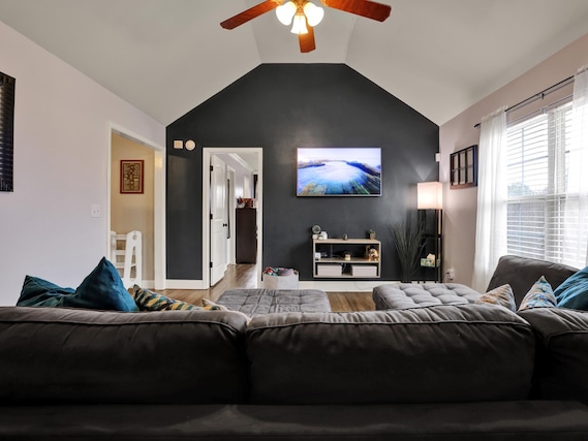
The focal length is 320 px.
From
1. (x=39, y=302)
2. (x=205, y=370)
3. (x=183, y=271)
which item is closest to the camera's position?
(x=205, y=370)

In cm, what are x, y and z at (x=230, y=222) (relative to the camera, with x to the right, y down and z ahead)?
(-133, 4, 687)

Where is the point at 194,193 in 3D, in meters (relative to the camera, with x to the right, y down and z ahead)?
(-1.44, -0.39, 4.72)

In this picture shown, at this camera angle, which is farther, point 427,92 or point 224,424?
point 427,92

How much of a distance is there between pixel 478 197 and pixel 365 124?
194 cm

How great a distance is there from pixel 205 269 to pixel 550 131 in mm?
4272

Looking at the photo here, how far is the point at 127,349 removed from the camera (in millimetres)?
775

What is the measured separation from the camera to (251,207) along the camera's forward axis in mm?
7394

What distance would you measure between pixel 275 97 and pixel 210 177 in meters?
1.50

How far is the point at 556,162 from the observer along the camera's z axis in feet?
8.24

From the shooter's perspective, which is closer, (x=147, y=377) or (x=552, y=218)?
(x=147, y=377)

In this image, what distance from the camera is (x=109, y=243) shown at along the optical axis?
3317 millimetres

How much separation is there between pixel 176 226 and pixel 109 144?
1.65m

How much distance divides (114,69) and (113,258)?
213 centimetres

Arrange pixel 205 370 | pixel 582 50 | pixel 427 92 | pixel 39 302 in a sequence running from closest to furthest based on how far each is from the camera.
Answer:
pixel 205 370 → pixel 39 302 → pixel 582 50 → pixel 427 92

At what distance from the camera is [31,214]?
95.4 inches

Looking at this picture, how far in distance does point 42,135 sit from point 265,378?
2.76 m

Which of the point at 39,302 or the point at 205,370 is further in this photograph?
the point at 39,302

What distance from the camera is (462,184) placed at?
12.7ft

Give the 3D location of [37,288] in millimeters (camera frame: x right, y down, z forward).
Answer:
(-964, 257, 1240)

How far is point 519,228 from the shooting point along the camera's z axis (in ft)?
9.73

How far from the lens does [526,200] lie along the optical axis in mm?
2839

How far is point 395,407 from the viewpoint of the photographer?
73cm
